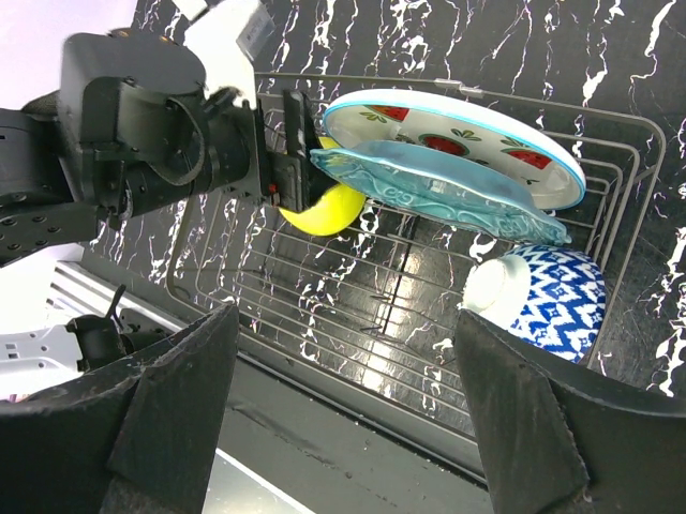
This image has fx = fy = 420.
Looking at the image, is the white plate at [427, 125] situated on the gripper's left or right?
right

Operator check: the teal plate at [453, 182] left or right of TCP?
right

right of the claw: the blue-patterned bowl at [541, 293]? (Y/N)
Y

